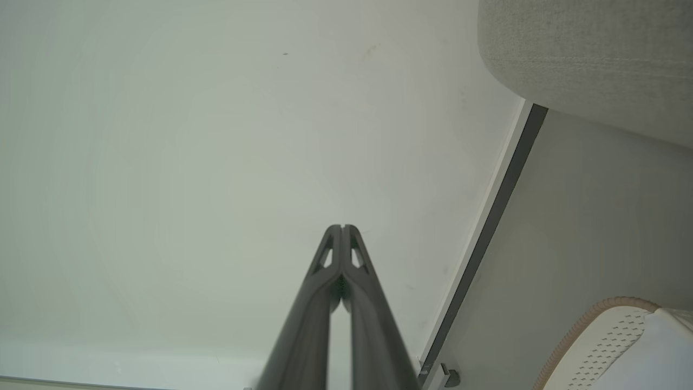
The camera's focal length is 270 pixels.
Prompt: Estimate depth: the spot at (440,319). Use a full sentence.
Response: In this image, the depth of the spot at (440,319) is roughly 93.9 cm.

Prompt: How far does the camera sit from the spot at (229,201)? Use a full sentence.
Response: The spot at (229,201) lies at roughly 67.9 cm from the camera.

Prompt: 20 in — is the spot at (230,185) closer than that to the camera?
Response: no

